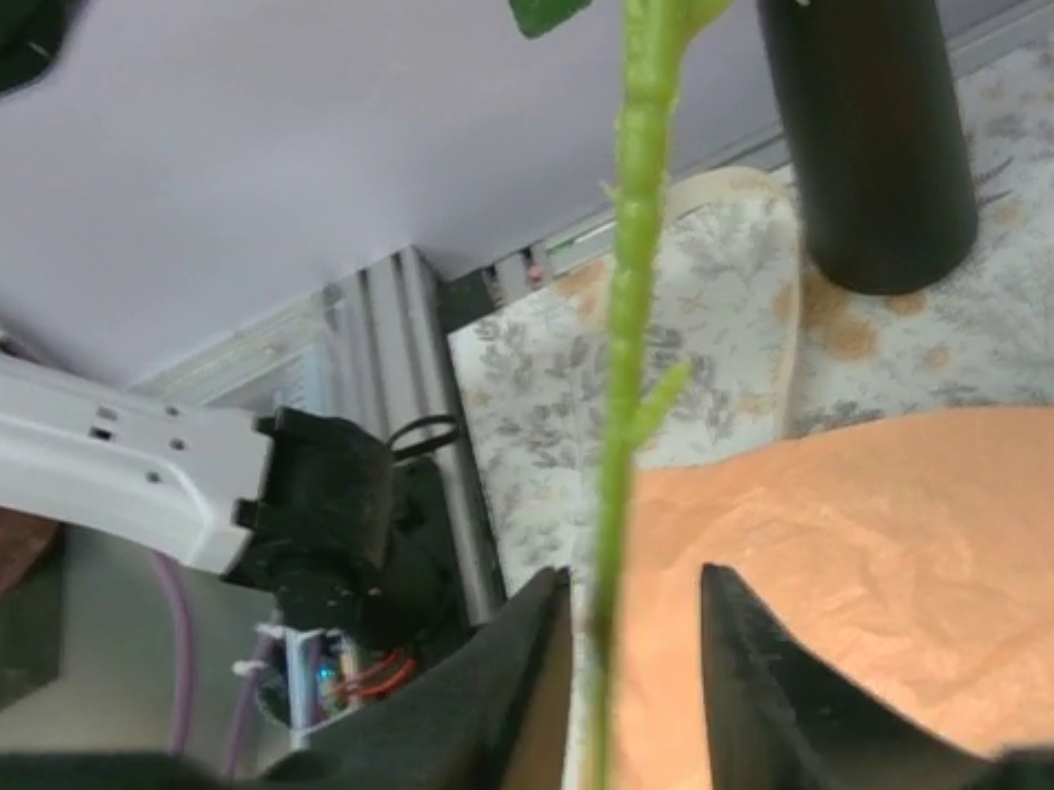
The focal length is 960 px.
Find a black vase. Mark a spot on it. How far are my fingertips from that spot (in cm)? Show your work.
Where the fingertips would meet: at (634, 584), depth ≈ 14.9 cm
Black vase: at (855, 43), depth ≈ 42.2 cm
Forward = object depth - fingertip depth = 42.2 - 14.9 = 27.3 cm
Right of the fingertips ≈ 9.6 cm
Down from the fingertips ≈ -20.5 cm
Distance = √(forward² + right² + down²) = √(27.3² + 9.6² + (-20.5)²) = 35.5 cm
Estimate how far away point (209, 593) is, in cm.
62.2
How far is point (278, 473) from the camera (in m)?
0.437
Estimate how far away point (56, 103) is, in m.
0.585
